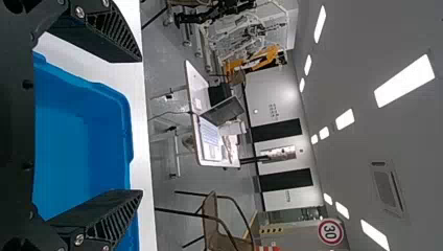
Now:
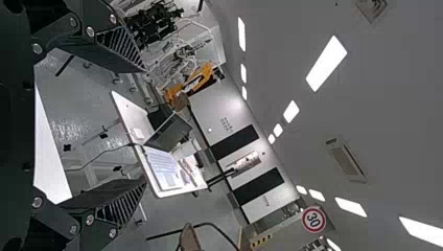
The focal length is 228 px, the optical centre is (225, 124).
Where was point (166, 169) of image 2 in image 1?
[212, 142]
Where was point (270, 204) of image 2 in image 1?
[291, 201]
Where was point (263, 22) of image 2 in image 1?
[348, 18]
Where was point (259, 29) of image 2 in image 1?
[341, 24]
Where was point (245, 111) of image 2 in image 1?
[296, 103]
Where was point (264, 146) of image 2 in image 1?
[304, 144]
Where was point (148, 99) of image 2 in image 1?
[208, 67]
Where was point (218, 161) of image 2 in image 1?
[254, 144]
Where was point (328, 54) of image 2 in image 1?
[410, 74]
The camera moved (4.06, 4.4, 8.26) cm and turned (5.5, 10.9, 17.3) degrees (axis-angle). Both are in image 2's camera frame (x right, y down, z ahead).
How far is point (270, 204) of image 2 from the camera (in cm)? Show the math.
Match in image 1: (291, 201)
Lens distortion: small
Corrected for the turn = (291, 201) rotated by (-5.5, -10.9, -17.3) degrees = (271, 205)
Shift in x = 271 - 270 = 1 px, too small to triangulate
Depth: about 900.5 cm
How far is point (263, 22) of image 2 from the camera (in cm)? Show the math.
Match in image 1: (348, 18)
Lens distortion: small
Corrected for the turn = (348, 18) rotated by (-5.5, -10.9, -17.3) degrees = (264, 27)
Shift in y = 27 - 22 = 5 px, too small to triangulate
Depth: about 427.4 cm
